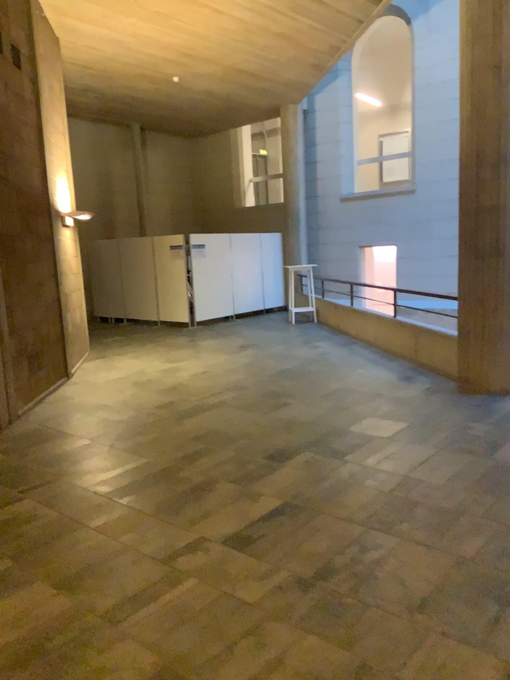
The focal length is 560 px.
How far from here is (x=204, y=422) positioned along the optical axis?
16.2 feet

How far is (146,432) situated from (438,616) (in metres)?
2.98

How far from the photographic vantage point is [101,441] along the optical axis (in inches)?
181

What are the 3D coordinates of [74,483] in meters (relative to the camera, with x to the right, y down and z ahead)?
(-1.21, 1.02, 3.78)

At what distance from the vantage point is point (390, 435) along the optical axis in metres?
4.43

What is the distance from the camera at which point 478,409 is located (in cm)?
493

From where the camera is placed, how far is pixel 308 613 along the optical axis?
2334 millimetres

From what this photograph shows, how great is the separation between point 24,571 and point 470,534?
2.26 meters

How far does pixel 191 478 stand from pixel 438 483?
1.61 metres

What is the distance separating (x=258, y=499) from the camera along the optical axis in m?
3.44

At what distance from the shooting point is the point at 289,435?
4.54 metres

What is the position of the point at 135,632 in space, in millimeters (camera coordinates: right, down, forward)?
(-480, 1214, 2268)

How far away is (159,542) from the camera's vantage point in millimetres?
2967

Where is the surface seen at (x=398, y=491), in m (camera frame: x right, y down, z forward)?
(0.89, 0.98, 3.44)

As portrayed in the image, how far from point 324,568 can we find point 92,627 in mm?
1059

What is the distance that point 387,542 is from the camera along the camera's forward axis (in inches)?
113

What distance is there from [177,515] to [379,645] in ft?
4.79
